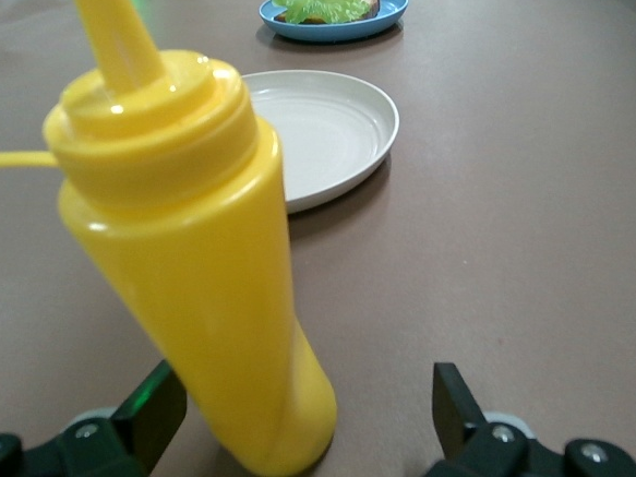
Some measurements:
Please state the horizontal and vertical adjustment that aligns the gripper's axis with the yellow squeeze bottle at x=171, y=198. Report lengths in centimeters. Answer in a sentence.
Answer:
Correction is 1.7 cm to the left and 7.4 cm up.
Would the hand remain short of the plate at x=334, y=121 following a 15 cm forward move along its axis? (Y/N)
Answer:
Y.
Wrist camera view: which way, up or down, to aim the gripper at the plate at x=334, y=121? Tell me briefly.
Answer:
Up, in the image.
By how much, and which way, is the plate at x=334, y=121 off to the side of the gripper? Report lengths in centimeters. Tell me briefly.
Answer:
Should be 0.7 cm to the right.
